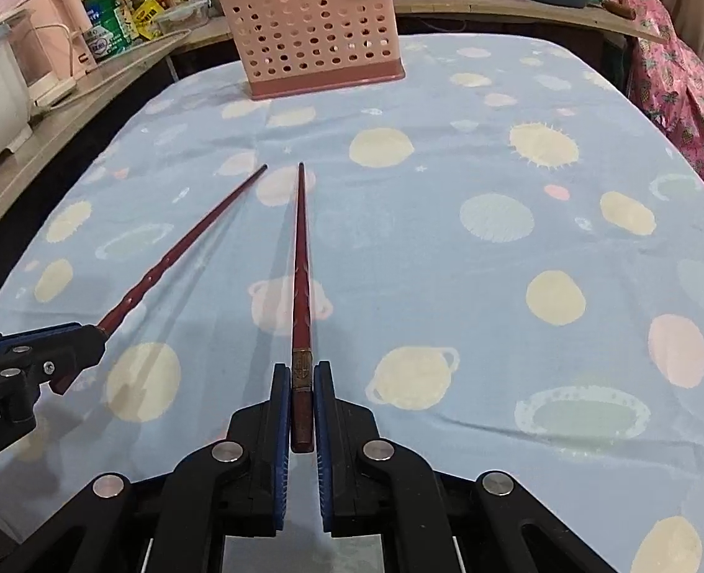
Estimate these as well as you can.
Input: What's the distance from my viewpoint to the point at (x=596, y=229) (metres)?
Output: 0.212 m
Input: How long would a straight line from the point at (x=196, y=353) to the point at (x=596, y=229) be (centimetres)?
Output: 25.7 cm
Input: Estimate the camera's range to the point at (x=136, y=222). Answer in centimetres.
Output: 28.6 cm
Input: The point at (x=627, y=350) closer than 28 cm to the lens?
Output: yes
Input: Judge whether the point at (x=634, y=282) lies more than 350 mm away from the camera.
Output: no
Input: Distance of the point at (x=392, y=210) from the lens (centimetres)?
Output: 24.8 cm
